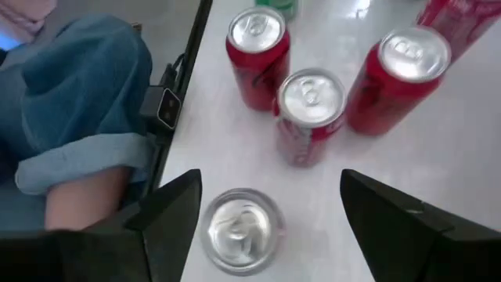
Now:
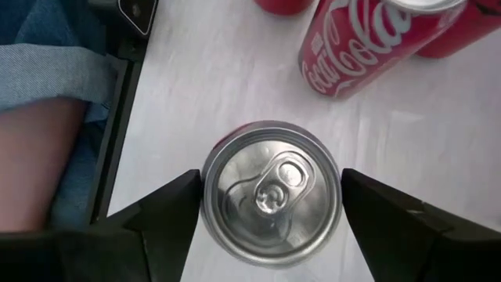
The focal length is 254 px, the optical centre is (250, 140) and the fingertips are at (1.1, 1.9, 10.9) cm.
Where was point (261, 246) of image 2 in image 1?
[233, 260]
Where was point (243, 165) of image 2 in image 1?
[223, 214]
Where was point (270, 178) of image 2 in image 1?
[237, 220]
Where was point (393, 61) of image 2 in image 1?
[317, 148]
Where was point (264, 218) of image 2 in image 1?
[234, 242]
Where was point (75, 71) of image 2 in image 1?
[129, 148]
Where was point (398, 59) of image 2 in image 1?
[320, 147]
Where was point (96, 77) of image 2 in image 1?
[141, 152]
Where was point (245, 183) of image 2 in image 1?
[224, 223]
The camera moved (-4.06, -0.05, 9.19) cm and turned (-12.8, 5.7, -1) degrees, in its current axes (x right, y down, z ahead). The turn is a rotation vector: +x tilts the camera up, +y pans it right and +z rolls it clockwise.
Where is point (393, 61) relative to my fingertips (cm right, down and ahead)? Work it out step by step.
In image 1: (317, 148)
Lens distortion: small
Corrected for the turn = (317, 148) rotated by (12.8, -5.7, 1) degrees = (292, 92)
Disparity in x = 292 - 393 = -101 px
Pixels from centre = 292 - 250 = 42 px
Depth = (focal length · move right - pixels from centre · move ahead) / disparity = (254 · (-4.06) - 42 · 9.19) / (-101) = (-1031.24 - 385.98) / (-101) = -1417.22 / (-101) = 14.0 cm
Right of the camera = (x - centre x) · depth / focal length = (393 - 250) · 14.0 / 254 = 7.9 cm
Down from the camera = (y - centre y) · depth / focal length = (61 - 140) · 14.0 / 254 = -4.4 cm
Offset = (right, down, depth) - fingertips = (7.9, -4.4, 14.0) - (1.1, 1.9, 10.9) = (6.8, -6.3, 3.1) cm
Between the fingers? no
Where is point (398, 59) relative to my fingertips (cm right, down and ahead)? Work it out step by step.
In image 1: (320, 147)
Lens distortion: small
Corrected for the turn = (320, 147) rotated by (12.8, -5.7, 1) degrees = (295, 91)
Disparity in x = 295 - 398 = -103 px
Pixels from centre = 295 - 250 = 45 px
Depth = (focal length · move right - pixels from centre · move ahead) / disparity = (254 · (-4.06) - 45 · 9.19) / (-103) = (-1031.24 - 413.55) / (-103) = -1444.79 / (-103) = 14.0 cm
Right of the camera = (x - centre x) · depth / focal length = (398 - 250) · 14.0 / 254 = 8.2 cm
Down from the camera = (y - centre y) · depth / focal length = (59 - 140) · 14.0 / 254 = -4.5 cm
Offset = (right, down, depth) - fingertips = (8.2, -4.5, 14.0) - (1.1, 1.9, 10.9) = (7.1, -6.4, 3.1) cm
Between the fingers? no
